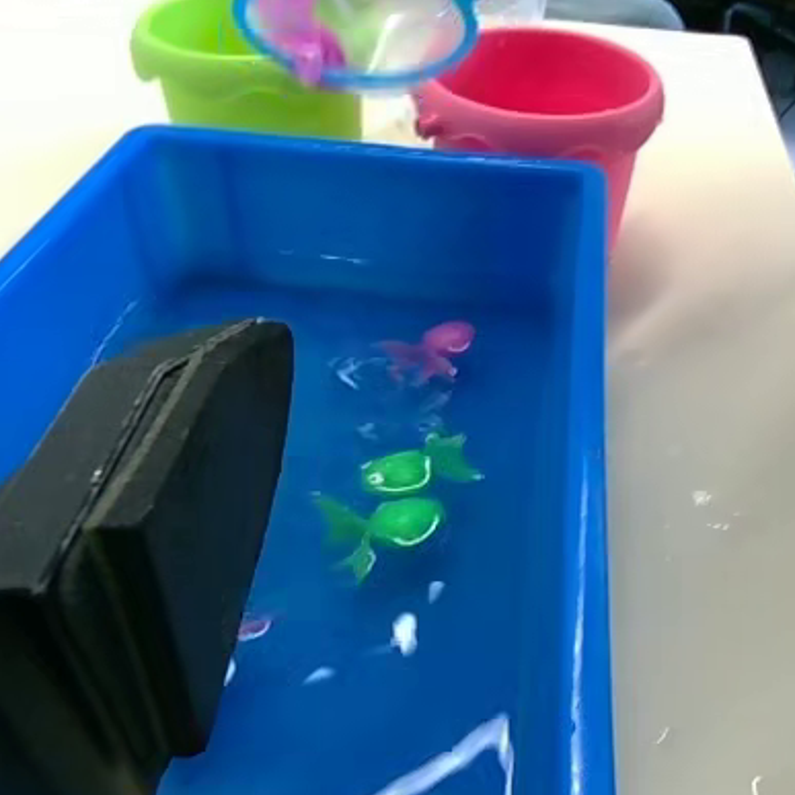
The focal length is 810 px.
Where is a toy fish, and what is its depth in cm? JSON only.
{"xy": [401, 473], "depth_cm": 26.9}
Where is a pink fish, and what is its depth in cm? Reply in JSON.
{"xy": [424, 358], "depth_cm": 32.2}
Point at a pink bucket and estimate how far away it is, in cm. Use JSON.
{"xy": [539, 91], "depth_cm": 41.0}
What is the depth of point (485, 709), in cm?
22.1
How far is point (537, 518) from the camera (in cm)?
25.7
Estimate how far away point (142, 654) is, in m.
0.063
